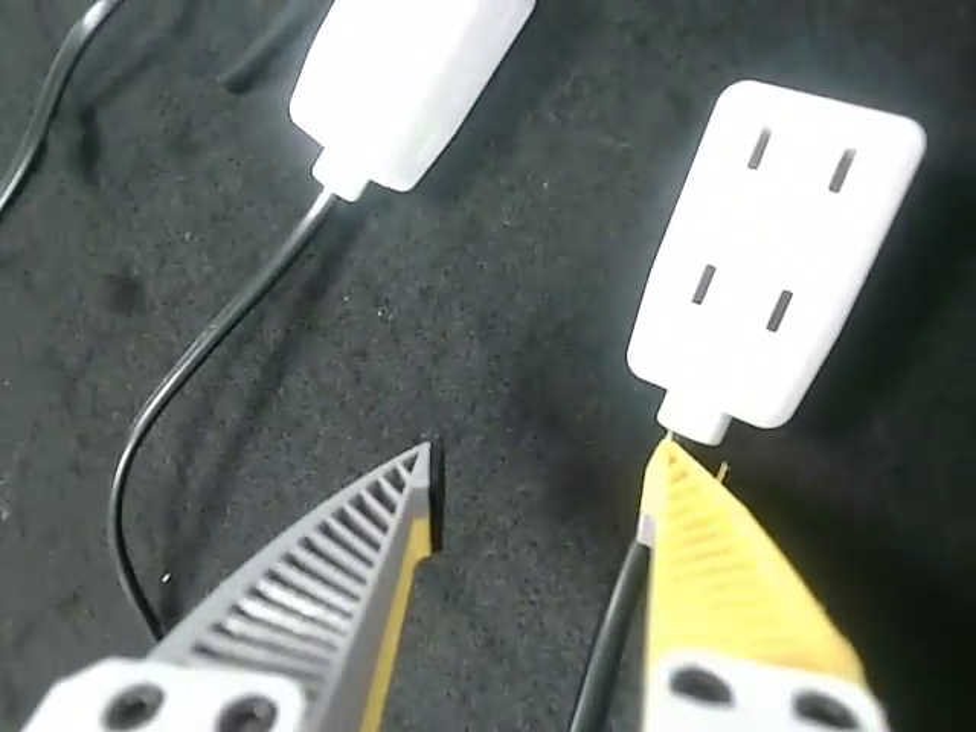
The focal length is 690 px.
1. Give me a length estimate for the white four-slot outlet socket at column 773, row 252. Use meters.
0.056
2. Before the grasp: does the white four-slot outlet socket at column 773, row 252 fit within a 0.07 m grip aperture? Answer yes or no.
yes
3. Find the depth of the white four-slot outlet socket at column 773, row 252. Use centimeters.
10.6
